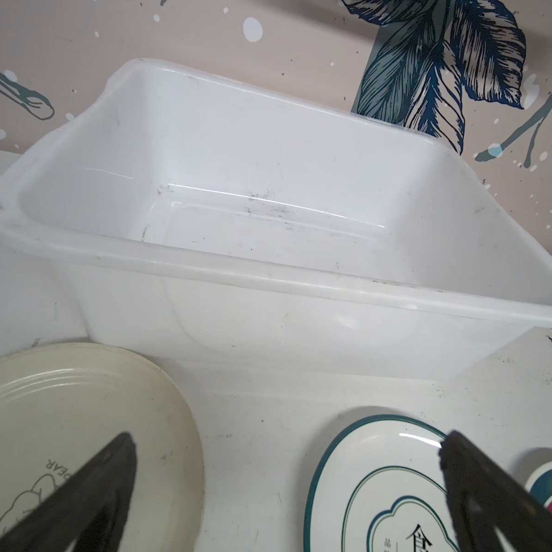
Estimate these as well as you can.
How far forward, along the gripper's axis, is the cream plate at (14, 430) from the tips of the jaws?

8.5 cm

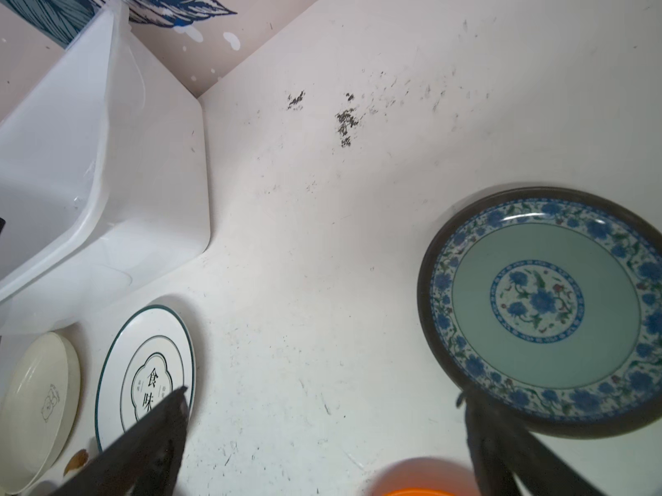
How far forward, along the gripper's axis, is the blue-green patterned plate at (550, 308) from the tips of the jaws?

9.0 cm

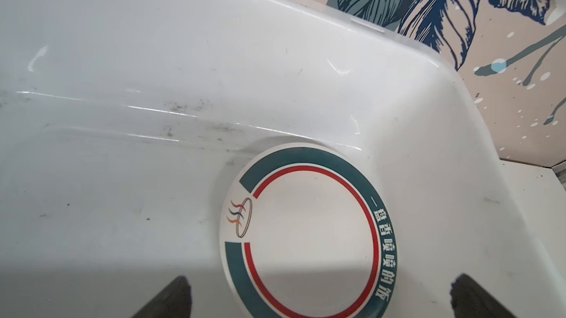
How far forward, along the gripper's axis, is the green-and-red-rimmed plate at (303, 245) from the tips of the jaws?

12.3 cm

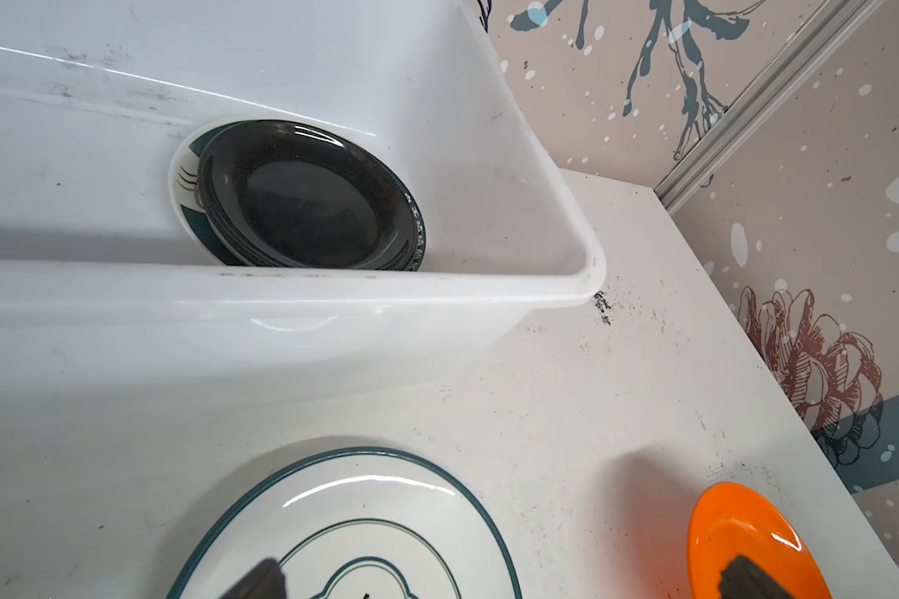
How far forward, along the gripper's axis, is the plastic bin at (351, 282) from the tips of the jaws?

9.3 cm

